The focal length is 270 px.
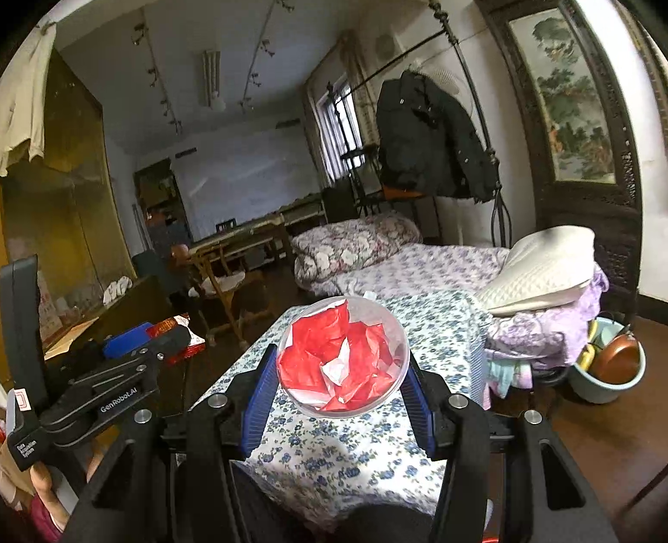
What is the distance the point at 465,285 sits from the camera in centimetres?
100.0

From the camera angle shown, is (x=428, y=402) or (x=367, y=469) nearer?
(x=428, y=402)

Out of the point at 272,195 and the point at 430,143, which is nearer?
the point at 430,143

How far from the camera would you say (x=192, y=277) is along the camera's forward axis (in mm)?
1583

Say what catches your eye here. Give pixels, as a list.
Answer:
- clear plastic cup (345, 356)
- pale blue basin (601, 394)

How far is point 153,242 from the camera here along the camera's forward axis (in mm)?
3061

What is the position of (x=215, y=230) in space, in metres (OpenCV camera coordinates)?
(-1.593, -0.564, 3.322)

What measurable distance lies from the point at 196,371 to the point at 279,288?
1309mm

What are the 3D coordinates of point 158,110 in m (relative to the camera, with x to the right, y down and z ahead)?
(-1.931, -1.799, 2.046)

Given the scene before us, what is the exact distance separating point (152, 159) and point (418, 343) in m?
4.030

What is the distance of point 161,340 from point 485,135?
5.049 ft

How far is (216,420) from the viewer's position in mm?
64

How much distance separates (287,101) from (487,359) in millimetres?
4043

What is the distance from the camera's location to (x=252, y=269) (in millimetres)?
3526

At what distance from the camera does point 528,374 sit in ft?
1.578

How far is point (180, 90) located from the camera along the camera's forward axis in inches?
75.56

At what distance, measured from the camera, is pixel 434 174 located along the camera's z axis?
3.803 feet

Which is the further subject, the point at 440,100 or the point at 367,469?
the point at 440,100
